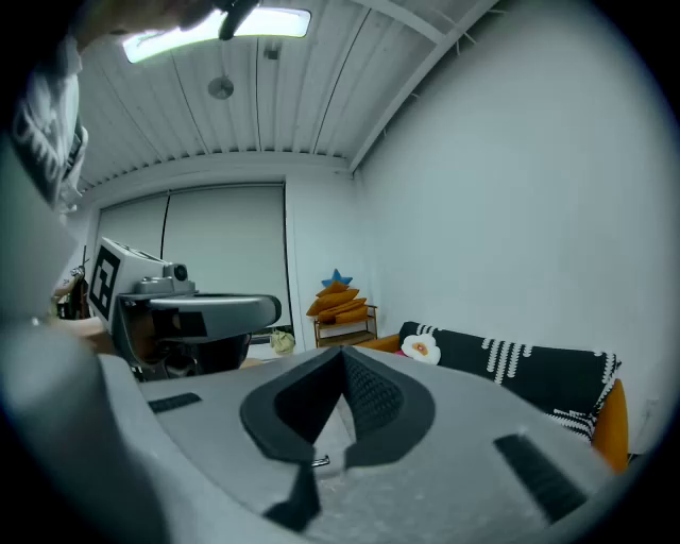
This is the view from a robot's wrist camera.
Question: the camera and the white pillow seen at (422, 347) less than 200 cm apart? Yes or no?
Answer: yes

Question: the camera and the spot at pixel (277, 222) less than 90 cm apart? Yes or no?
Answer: no

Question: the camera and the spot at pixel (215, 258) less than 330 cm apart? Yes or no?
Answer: yes

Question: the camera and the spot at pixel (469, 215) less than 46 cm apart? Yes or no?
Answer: no

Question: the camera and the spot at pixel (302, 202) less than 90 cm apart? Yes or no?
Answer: no

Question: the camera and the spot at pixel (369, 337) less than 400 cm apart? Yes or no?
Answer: yes

